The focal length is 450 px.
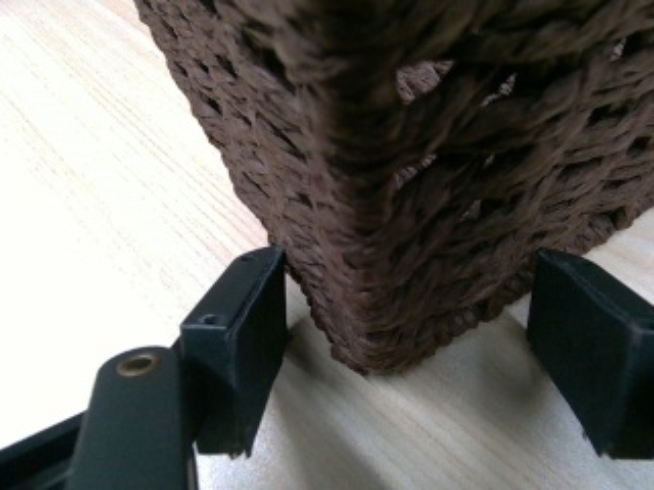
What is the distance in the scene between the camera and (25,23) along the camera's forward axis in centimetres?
18.4

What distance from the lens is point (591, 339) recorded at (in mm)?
68

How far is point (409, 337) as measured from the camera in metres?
0.078

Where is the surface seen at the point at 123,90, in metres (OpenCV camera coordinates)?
(-0.070, -0.053, 0.159)

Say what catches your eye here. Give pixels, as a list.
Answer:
- basket (424, 154)

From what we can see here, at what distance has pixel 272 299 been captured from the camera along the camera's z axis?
8.1 cm

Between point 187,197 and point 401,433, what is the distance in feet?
0.286

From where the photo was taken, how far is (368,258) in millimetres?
55

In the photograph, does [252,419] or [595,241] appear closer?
[252,419]

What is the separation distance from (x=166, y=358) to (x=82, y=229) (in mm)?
84

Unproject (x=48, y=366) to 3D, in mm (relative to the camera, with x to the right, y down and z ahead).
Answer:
(-65, 29, 110)

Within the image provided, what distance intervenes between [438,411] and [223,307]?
2.24 inches

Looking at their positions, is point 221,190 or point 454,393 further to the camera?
point 221,190

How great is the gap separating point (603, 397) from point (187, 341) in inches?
2.46

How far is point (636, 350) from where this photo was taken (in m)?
0.059

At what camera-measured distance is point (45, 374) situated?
0.109m

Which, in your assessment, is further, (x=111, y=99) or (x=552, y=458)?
(x=111, y=99)

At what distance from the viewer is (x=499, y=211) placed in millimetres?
63
